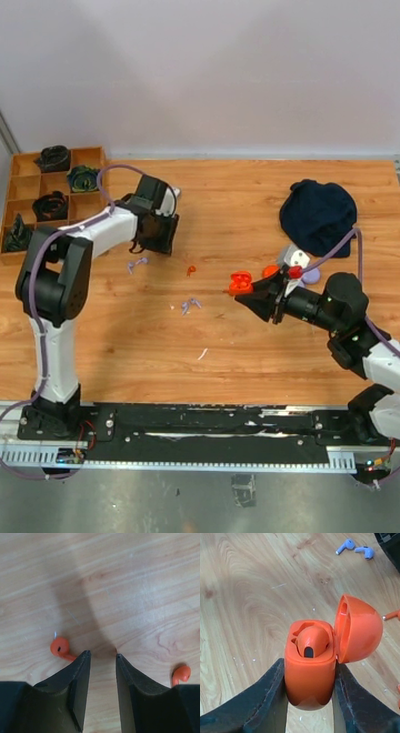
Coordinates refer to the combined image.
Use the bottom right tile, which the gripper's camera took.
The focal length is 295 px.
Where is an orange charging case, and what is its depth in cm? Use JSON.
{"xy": [322, 653], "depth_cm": 11.3}
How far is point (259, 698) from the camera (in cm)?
9.5
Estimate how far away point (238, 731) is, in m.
0.061
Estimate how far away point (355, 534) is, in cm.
47.6
